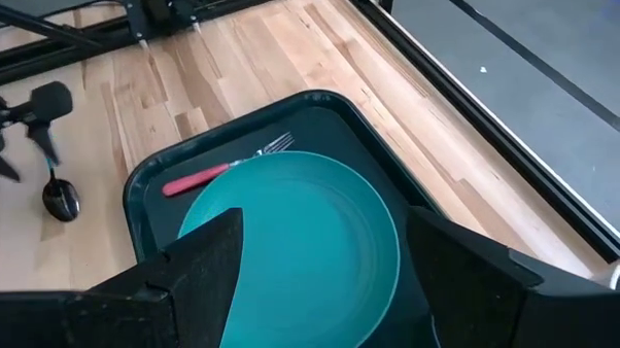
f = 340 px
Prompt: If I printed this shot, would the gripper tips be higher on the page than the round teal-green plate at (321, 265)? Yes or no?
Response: Yes.

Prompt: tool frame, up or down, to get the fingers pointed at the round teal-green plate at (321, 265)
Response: down

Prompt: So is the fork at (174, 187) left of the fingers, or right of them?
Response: left

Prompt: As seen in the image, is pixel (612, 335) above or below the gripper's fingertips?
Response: Below.

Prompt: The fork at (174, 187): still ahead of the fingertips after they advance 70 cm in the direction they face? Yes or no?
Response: No.

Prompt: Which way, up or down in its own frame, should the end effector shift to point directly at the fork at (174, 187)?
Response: down

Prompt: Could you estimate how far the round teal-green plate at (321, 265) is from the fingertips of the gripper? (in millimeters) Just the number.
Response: 301

